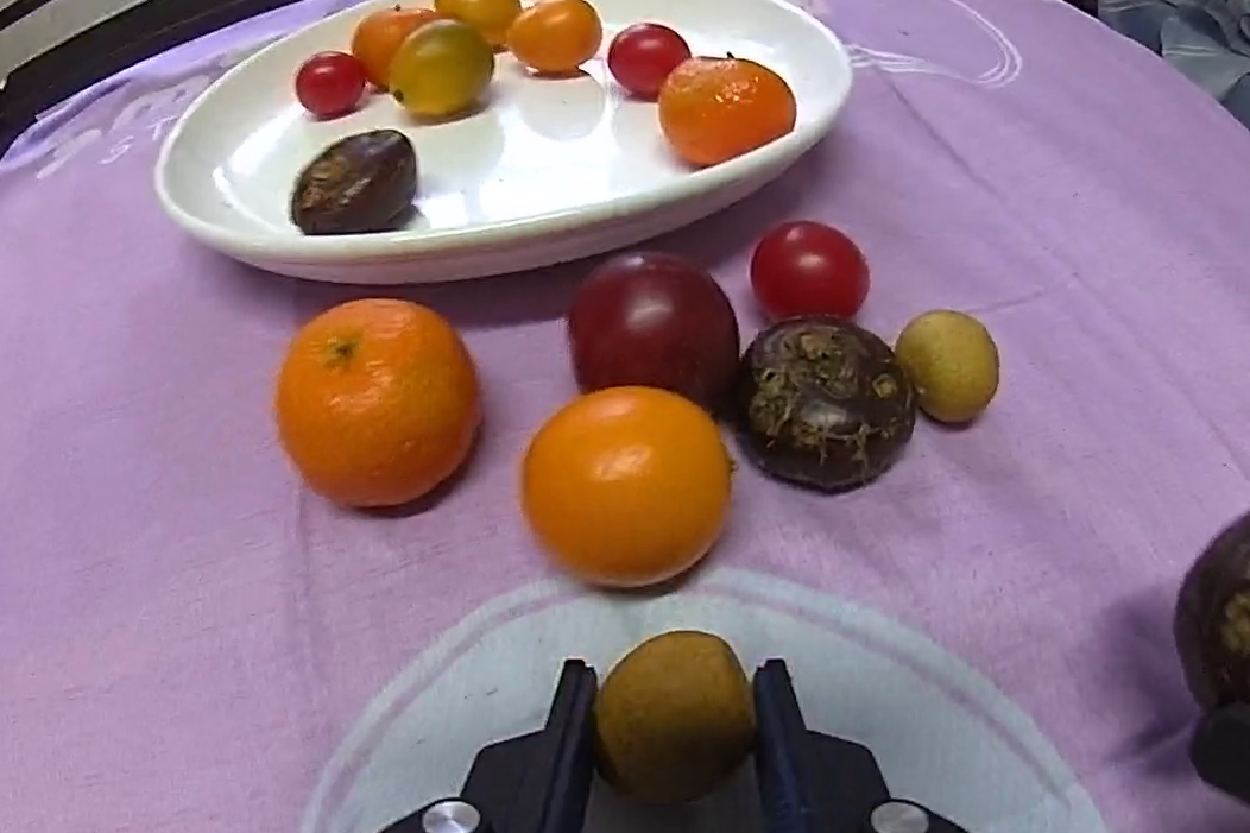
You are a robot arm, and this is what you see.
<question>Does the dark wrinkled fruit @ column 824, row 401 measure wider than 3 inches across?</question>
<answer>Nope</answer>
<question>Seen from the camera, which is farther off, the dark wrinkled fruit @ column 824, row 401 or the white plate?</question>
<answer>white plate</answer>
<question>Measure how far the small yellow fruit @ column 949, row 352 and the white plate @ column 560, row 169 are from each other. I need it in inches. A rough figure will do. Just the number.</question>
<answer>6</answer>
